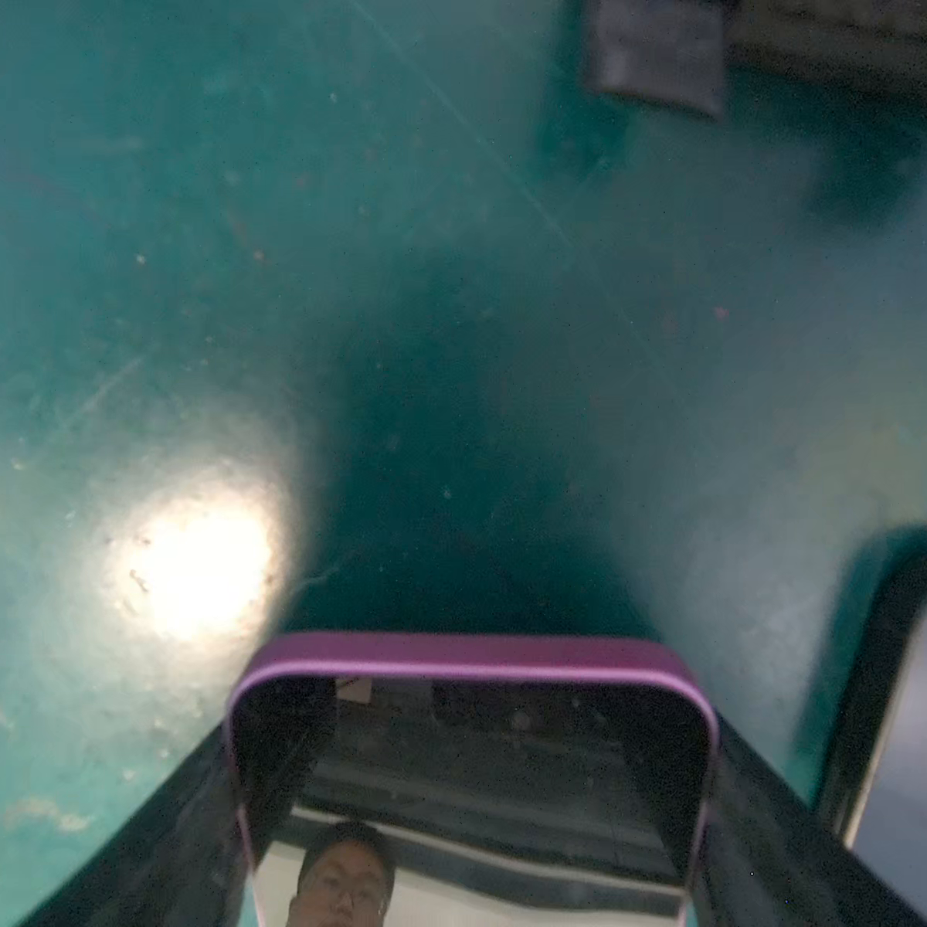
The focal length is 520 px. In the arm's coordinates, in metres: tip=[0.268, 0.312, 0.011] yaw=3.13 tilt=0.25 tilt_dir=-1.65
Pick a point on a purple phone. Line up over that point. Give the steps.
Purple phone: at (472, 747)
Going straight down, the gripper lands at: (449, 724)
Offset right in the image: about 0.004 m
Offset up in the image: about 0.007 m (measured parallel to the ground, though from here the point appears below the landing spot)
Image right, in the arm's axes = (cos(yaw), sin(yaw)) = (cos(3.13), sin(3.13)) = (-1.000, 0.012)
Image up, in the arm's axes = (-sin(yaw), cos(yaw)) = (-0.012, -1.000)
Move = offset right * image right + offset up * image up = 0.004 * (-1.000, 0.012) + 0.007 * (-0.012, -1.000) = (-0.004, -0.007) m
New position = tip + move = (0.268, 0.312) + (-0.004, -0.007) = (0.264, 0.305) m
Distance to move = sqrt((-0.004)^2 + (-0.007)^2) = 0.008 m
Lined up before the move (within 0.02 m)? 0.008 < 0.02, so yes
